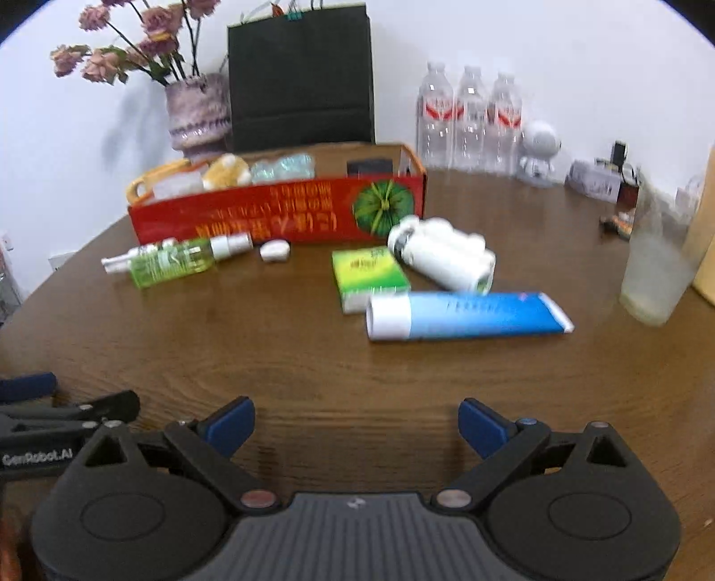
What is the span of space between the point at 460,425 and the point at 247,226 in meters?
0.278

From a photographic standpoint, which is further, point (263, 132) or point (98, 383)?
point (263, 132)

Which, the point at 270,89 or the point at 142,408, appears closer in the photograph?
the point at 142,408

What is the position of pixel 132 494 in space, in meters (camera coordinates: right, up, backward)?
(-0.044, -0.034, -0.048)

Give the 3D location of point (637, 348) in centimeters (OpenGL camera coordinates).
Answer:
(22.3, -2.1, -19.6)

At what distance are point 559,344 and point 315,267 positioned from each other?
0.701 ft

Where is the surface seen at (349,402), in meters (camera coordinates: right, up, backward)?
(-0.005, -0.044, -0.180)

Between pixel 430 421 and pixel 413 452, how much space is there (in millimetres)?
21

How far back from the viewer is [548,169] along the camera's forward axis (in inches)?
21.36

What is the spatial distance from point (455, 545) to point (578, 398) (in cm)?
17.4

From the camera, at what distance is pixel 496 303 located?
0.707ft

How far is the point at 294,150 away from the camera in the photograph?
0.465m

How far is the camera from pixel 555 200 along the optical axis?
1.582 feet

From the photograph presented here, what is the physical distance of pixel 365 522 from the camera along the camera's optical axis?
0.164 feet

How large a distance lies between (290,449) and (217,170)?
0.370 meters

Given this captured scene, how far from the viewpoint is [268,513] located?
52mm

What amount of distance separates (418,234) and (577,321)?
0.153 m

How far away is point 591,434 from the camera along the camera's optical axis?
0.237 feet

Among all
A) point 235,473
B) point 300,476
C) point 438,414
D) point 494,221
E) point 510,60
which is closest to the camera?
point 235,473

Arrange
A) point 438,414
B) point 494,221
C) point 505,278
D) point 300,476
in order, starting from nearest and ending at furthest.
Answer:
point 300,476, point 438,414, point 505,278, point 494,221

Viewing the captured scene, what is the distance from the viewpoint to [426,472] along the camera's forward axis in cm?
14.4

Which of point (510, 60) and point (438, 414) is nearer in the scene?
point (438, 414)

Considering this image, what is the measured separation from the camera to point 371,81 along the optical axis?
45.7 centimetres
